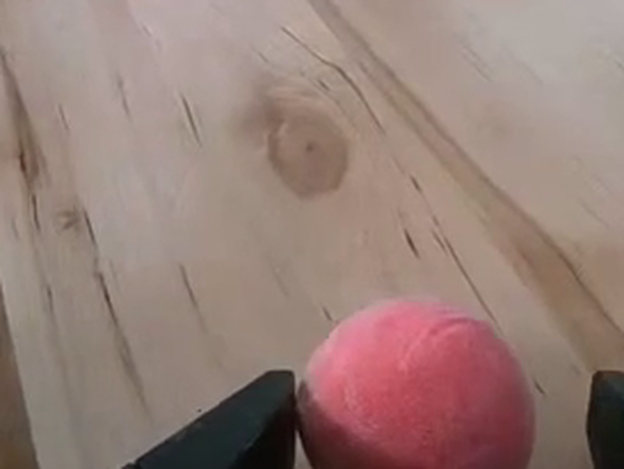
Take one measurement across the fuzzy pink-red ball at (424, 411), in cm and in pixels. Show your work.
Physical size: about 3.0 cm
Opposite edges: (314, 467), (518, 365)
Size in the image = sqrt((518 - 314)^2 + (467 - 365)^2) = 228 px
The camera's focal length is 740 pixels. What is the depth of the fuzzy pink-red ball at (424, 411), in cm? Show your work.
Distance from the camera = focal length * physical size / size in the image = 740 * 3.0 / 228 = 9.7 cm
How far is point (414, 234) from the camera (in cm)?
14.5
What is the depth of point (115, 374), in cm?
12.4
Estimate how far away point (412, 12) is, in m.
0.194
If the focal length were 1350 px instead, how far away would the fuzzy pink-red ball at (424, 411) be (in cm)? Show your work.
Distance from the camera = focal length * physical size / size in the image = 1350 * 3.0 / 228 = 17.8 cm
